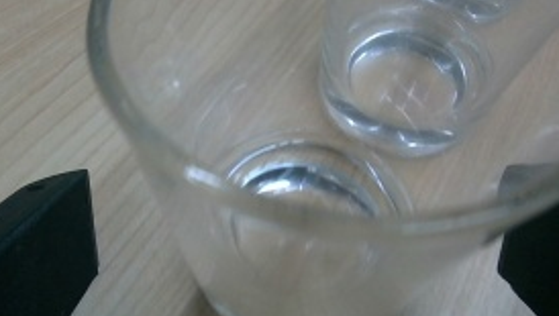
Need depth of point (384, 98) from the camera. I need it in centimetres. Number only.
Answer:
16.0
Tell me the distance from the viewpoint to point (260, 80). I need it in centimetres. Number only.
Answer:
16.4
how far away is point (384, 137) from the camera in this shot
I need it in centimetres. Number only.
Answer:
14.9
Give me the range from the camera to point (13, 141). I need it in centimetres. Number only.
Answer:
15.0
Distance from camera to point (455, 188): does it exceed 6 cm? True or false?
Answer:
True.
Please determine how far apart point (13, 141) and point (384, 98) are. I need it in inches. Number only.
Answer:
5.2
